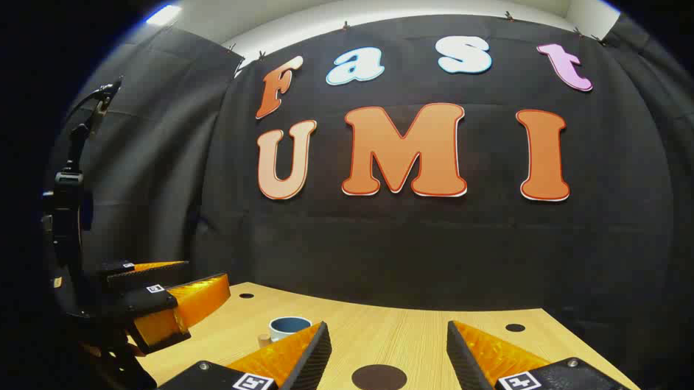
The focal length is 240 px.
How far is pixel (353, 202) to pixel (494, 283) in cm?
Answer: 49.7
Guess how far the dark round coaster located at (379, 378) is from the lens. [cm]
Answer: 25.7
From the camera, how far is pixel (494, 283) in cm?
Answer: 51.1
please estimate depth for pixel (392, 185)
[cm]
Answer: 65.7
